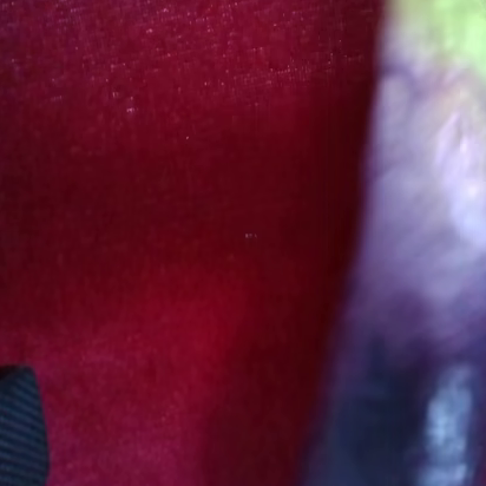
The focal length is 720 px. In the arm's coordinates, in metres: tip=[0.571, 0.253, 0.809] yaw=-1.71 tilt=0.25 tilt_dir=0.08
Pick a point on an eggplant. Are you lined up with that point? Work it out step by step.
Eggplant: at (439, 250)
Going straight down, the gripper lands at: (339, 306)
Offset right in the image ≈ 0.024 m
Offset up in the image ≈ 0.016 m
Image right, in the arm's axes = (cos(yaw), sin(yaw)) = (cos(-1.71), sin(-1.71)) = (-0.139, -0.990)
Image up, in the arm's axes = (-sin(yaw), cos(yaw)) = (0.990, -0.139)
Move = offset right * image right + offset up * image up = 0.024 * (-0.139, -0.990) + 0.016 * (0.990, -0.139) = (0.013, -0.026) m
New position = tip + move = (0.571, 0.253) + (0.013, -0.026) = (0.584, 0.227) m
Length of the move = sqrt(0.013^2 + (-0.026)^2) = 0.029 m
Lined up (within 0.02 m)? 0.029 >= 0.02, so no
